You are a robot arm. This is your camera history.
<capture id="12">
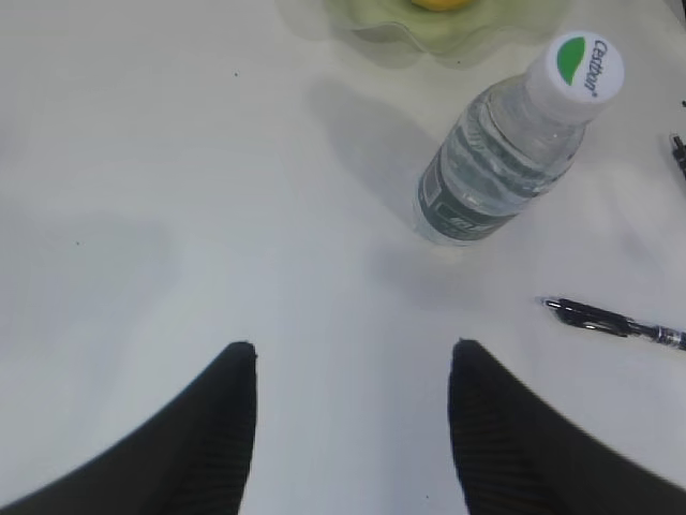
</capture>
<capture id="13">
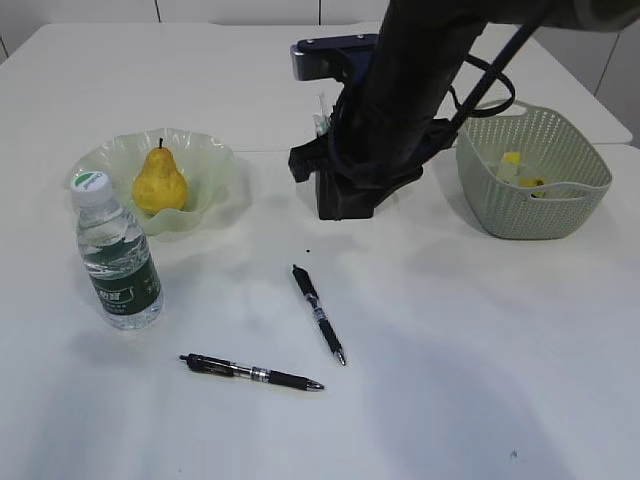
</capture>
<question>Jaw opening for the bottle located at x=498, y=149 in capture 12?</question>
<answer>5.5 centimeters</answer>
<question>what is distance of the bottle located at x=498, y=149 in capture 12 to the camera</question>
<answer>24.0 centimeters</answer>
